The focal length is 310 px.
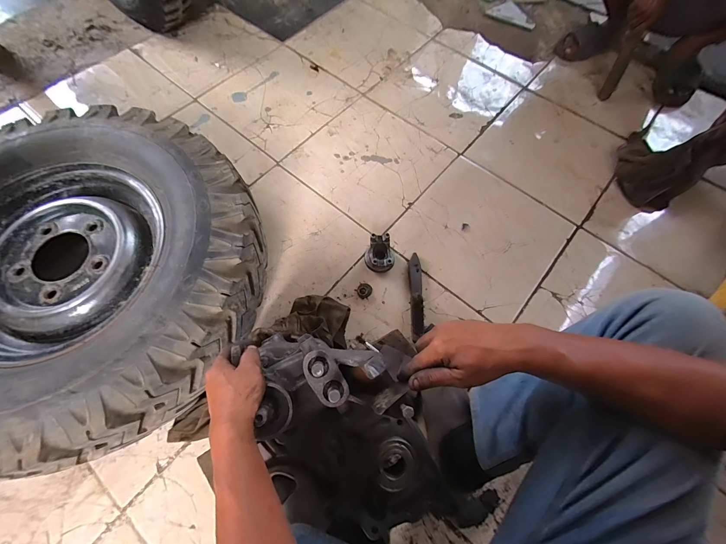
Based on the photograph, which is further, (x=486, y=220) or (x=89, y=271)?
(x=486, y=220)

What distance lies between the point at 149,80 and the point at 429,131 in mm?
965

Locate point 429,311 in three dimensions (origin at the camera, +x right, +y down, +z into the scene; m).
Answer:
(0.166, 0.097, 0.780)

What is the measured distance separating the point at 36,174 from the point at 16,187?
0.048m

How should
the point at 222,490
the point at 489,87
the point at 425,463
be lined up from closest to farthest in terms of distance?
the point at 222,490 → the point at 425,463 → the point at 489,87

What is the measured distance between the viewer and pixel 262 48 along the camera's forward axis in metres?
1.159

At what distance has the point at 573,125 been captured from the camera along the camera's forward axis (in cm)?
99.7

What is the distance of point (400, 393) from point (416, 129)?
0.880m

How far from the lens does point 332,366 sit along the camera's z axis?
427mm

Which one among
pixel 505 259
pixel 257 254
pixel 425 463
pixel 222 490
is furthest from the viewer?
pixel 505 259

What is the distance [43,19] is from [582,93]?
6.533 feet

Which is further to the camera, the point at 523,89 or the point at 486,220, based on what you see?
the point at 523,89

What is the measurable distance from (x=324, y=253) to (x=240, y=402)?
1.687 feet

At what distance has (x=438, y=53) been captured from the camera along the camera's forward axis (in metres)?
1.166

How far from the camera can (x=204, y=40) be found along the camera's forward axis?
1173mm

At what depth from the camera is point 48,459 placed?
49.0cm

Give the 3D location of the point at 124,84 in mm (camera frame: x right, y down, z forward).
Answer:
(-797, -625, 1047)

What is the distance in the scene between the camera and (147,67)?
3.598 feet

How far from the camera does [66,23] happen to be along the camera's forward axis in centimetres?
119.2

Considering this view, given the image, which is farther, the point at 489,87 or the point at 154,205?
the point at 489,87

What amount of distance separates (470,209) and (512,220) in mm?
114

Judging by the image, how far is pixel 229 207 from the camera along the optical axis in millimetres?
653

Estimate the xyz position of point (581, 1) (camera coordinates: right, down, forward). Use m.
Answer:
(0.880, -1.087, 1.261)
